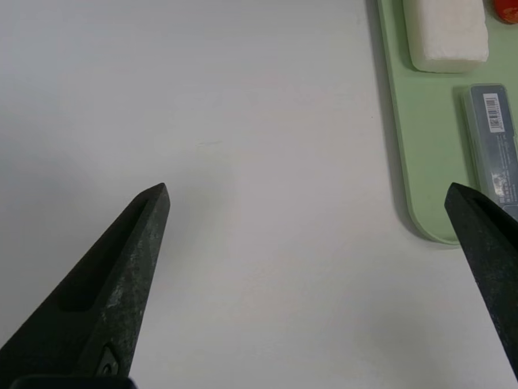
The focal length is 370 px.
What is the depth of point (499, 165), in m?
0.301
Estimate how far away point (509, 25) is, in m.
0.343
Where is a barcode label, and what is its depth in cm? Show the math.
Location: (488, 97)
Edges: (490, 93), (497, 132)
Span in pixels = √((497 − 490)² + (132 − 93)²) = 40 px
True span ≈ 3.5 cm
Depth = focal length × true span ÷ span in pixels = 370 × 3.5 ÷ 40 = 32.4 cm
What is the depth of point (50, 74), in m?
0.287
